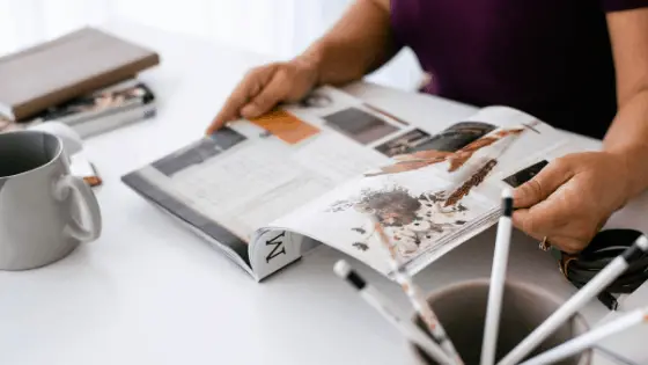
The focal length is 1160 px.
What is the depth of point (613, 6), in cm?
113.5
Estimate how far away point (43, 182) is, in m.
0.978
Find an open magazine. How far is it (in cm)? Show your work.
Location: (345, 181)
Opposite edges: (137, 191), (564, 153)
Size in pixels = sqrt((564 - 137)^2 + (191 - 153)^2) = 429 px
Actual size ≈ 39.0 cm
Distance = focal length * actual size / size in pixels = 1160 * 39.0 / 429 = 105.5 cm
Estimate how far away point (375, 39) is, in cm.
138.7
